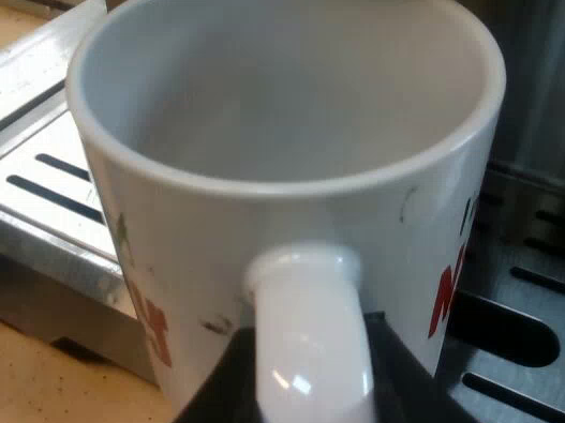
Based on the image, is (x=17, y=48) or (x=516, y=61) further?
(x=17, y=48)

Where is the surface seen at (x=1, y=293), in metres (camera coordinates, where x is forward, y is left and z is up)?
(0.262, 0.110, -0.033)

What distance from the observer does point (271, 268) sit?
0.103m

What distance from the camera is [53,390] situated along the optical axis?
10.33 inches

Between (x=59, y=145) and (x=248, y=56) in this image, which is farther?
(x=59, y=145)

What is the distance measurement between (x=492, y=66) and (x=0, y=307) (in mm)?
221

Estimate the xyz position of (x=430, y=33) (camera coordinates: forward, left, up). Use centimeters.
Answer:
(15.2, -3.4, 4.1)

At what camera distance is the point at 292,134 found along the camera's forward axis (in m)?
0.190

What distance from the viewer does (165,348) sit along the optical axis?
0.480 ft

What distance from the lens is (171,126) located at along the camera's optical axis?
0.170 meters

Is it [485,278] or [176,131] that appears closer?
[176,131]

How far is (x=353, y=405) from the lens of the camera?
8.4 cm

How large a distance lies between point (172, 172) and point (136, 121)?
56 millimetres

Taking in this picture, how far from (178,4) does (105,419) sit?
6.57 inches

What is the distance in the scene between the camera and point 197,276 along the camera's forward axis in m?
0.118

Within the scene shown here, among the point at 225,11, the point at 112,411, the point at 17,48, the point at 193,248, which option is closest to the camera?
the point at 193,248

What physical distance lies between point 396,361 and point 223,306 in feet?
0.135

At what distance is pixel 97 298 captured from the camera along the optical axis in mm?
229

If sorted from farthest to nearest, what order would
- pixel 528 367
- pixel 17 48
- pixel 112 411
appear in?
pixel 17 48, pixel 112 411, pixel 528 367

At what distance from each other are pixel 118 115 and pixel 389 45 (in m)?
0.068

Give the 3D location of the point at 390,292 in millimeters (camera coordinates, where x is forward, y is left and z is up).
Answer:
(126, -21, -16)

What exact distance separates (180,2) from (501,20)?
10.9 cm

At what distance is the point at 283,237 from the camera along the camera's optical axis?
105 mm
